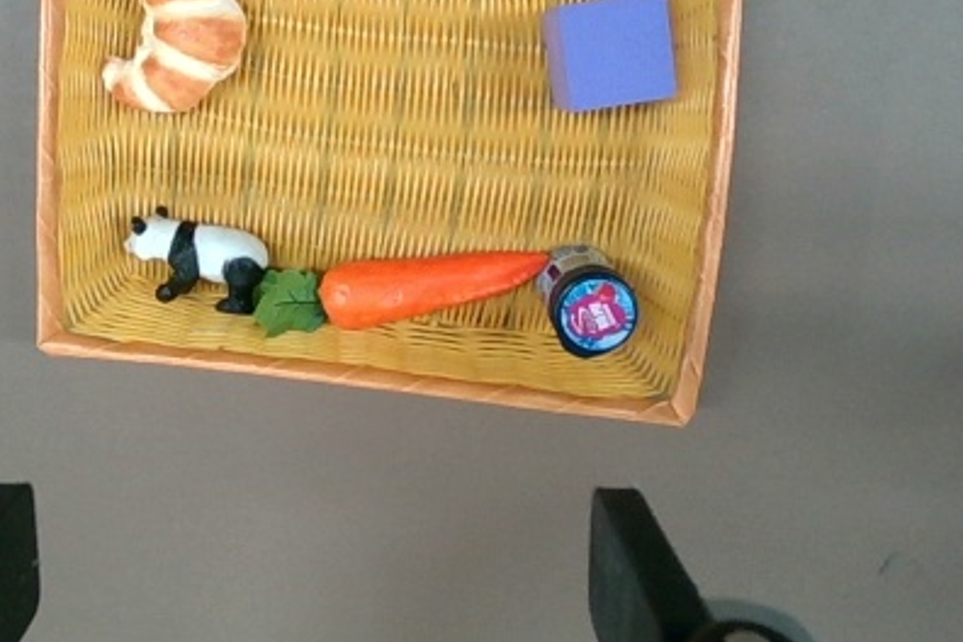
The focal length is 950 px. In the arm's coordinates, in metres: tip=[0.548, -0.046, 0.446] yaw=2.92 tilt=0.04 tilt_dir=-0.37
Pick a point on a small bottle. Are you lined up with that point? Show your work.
Small bottle: pixel (594, 312)
Where the gripper would land: (385, 227)
Gap right in the picture ~ 0.117 m
Gap up in the picture ~ -0.037 m
Picture right, in the arm's axes = (cos(yaw), sin(yaw)) = (cos(2.92), sin(2.92)) = (-0.976, 0.220)
Picture up, in the arm's axes = (-sin(yaw), cos(yaw)) = (-0.220, -0.976)
Move = gap right * picture right + gap up * picture up = 0.117 * (-0.976, 0.220) + (-0.037) * (-0.220, -0.976) = (-0.106, 0.062) m
Target = tip + move = (0.548, -0.046) + (-0.106, 0.062) = (0.442, 0.016) m
Distance to move = sqrt((-0.106)**2 + 0.062**2) = 0.123 m
Lined up (within 0.02 m)? 0.123 >= 0.02, so no
